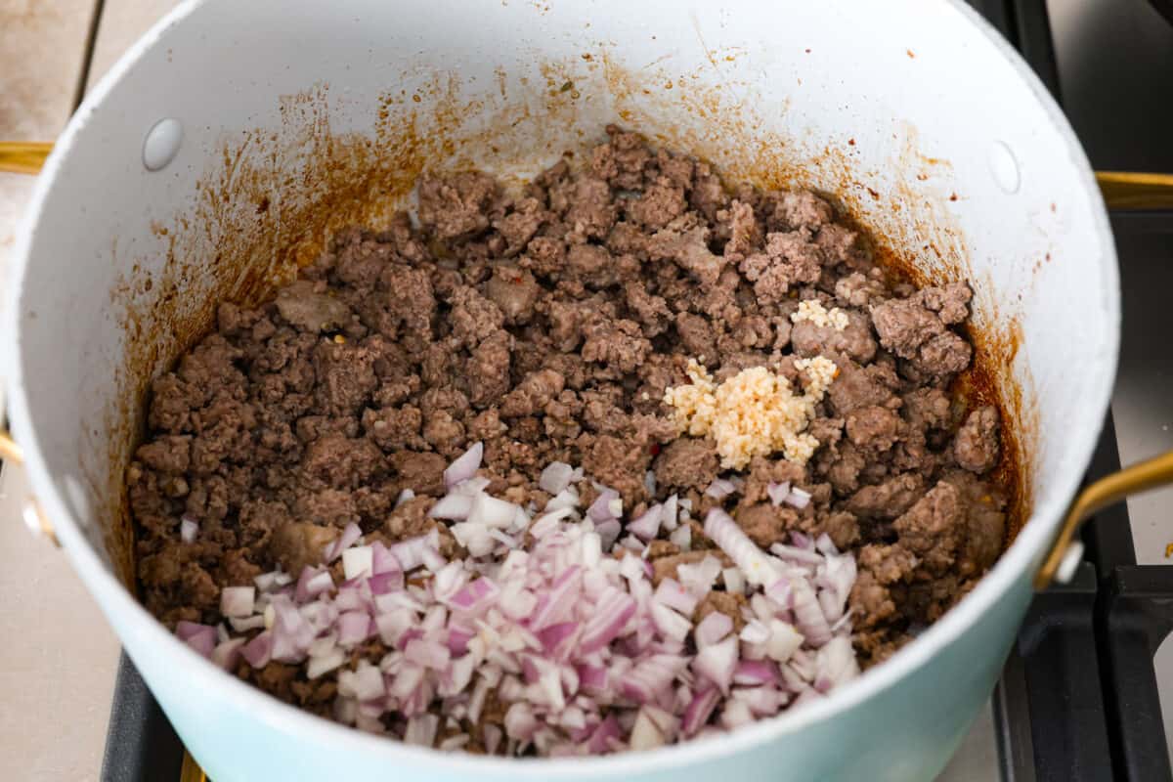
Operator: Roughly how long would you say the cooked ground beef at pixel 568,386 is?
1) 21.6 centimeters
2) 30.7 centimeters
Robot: 1
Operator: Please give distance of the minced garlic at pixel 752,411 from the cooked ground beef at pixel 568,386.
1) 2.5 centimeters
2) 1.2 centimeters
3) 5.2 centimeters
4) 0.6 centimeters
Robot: 3
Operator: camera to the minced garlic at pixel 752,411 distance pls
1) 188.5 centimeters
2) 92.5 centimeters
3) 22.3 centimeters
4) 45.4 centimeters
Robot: 4
